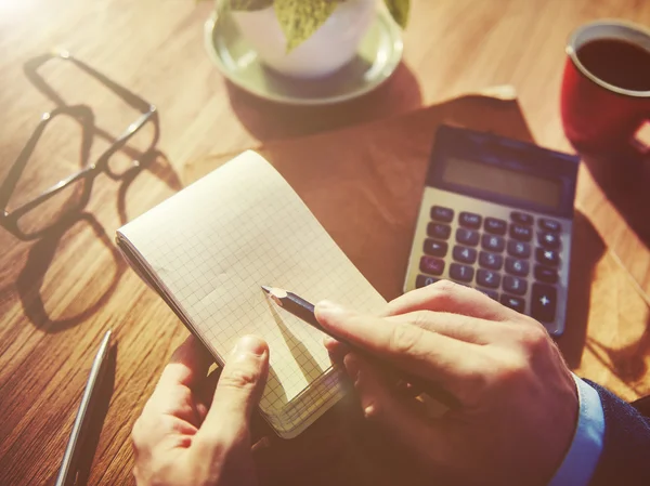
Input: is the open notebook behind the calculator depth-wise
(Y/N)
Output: N
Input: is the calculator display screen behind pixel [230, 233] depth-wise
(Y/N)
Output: Y
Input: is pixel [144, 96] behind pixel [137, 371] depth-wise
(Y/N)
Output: Y
